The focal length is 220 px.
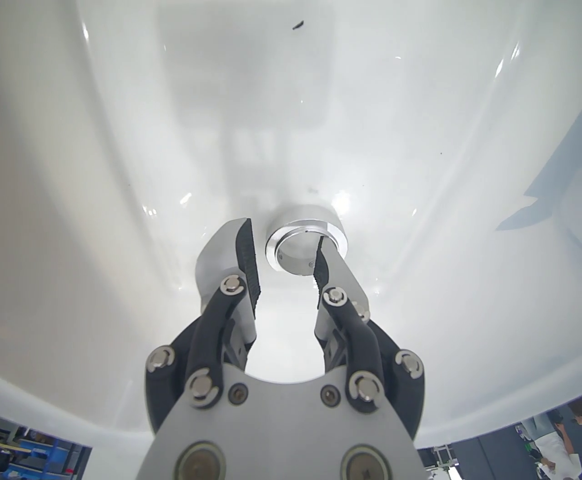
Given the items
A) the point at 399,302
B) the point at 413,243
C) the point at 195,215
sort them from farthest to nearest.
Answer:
the point at 399,302, the point at 413,243, the point at 195,215

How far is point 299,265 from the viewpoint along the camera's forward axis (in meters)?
0.139

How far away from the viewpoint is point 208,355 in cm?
6.6

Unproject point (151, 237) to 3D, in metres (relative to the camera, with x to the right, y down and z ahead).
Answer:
(-0.084, -0.003, 0.136)

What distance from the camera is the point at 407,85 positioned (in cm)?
8.8

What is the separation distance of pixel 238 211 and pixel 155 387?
88 millimetres

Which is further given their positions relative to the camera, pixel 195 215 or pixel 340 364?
pixel 195 215

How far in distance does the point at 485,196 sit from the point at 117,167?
0.208 meters

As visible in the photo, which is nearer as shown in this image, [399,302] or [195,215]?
[195,215]

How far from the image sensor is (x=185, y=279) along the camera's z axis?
16.1cm

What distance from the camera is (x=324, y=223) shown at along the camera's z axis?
12.1 centimetres

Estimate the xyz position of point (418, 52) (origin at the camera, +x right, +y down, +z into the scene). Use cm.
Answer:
(5.4, -7.6, 8.0)

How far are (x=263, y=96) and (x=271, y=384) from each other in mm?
106

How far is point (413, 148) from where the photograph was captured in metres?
0.105

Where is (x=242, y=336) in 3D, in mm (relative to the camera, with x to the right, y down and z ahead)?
(-17, 38, 88)

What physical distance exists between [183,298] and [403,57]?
20.1cm

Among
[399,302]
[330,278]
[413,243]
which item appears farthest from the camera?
[399,302]

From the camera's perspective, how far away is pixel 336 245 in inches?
5.10

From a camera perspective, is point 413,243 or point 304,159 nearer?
point 304,159

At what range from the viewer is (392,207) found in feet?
0.416

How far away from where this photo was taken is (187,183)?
4.45 inches

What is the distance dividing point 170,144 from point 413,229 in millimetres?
148

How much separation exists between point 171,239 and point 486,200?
198 mm
